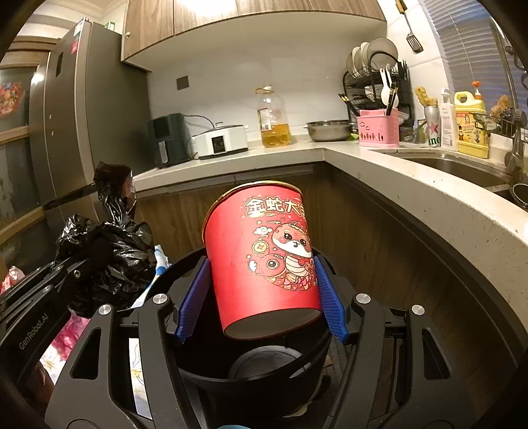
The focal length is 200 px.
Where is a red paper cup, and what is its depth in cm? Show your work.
Position in the image: (255, 237)
Edges: (211, 268), (311, 250)
Span in pixels = sqrt((311 - 211)^2 + (268 - 250)^2) = 102 px
Real span ≈ 5.7 cm
Distance from the camera = focal length * real span / span in pixels = 200 * 5.7 / 102 = 11.2 cm
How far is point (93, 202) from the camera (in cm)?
67.5
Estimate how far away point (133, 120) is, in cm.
96.3
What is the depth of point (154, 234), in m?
0.849
